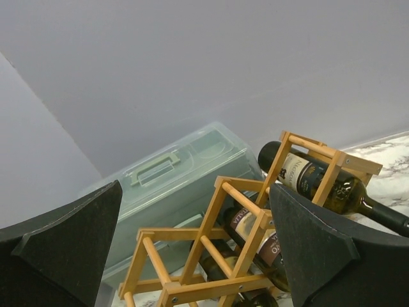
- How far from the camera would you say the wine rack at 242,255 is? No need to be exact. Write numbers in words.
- fourteen inches
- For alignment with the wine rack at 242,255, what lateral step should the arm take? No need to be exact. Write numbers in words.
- right two inches
